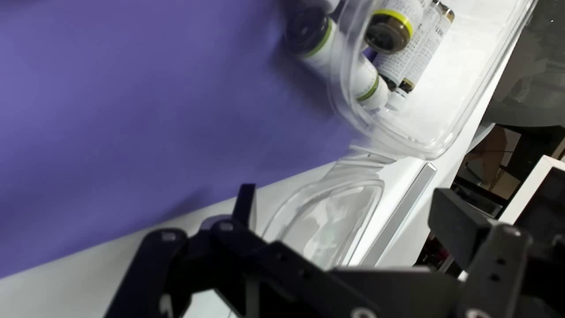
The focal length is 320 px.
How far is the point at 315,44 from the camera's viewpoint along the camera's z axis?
0.515 ft

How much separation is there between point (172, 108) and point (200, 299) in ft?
0.470

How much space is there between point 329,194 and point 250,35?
0.165 meters

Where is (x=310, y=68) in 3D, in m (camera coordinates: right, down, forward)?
(0.014, -0.051, 0.179)

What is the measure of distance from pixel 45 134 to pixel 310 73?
135 mm

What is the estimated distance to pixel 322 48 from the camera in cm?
16.0

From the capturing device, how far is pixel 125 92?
0.125 metres

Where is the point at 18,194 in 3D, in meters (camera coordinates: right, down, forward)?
(-0.095, 0.012, 0.116)

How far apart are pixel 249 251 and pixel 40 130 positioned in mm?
84

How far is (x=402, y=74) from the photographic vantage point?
221 millimetres

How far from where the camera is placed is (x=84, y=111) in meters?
0.118

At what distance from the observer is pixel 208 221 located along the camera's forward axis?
0.189 m

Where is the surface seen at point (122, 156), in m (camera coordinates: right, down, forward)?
(-0.068, -0.002, 0.136)

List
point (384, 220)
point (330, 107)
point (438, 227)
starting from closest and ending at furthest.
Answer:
point (438, 227)
point (330, 107)
point (384, 220)

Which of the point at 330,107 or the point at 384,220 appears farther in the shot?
the point at 384,220

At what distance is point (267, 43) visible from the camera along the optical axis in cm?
16.2

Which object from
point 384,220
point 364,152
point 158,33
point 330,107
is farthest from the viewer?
point 384,220

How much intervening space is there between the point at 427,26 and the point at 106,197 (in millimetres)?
216

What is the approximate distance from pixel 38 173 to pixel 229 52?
0.294 feet

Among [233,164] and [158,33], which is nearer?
[158,33]

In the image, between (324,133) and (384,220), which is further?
(384,220)

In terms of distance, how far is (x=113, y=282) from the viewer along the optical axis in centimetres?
16.4

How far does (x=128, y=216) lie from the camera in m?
0.152
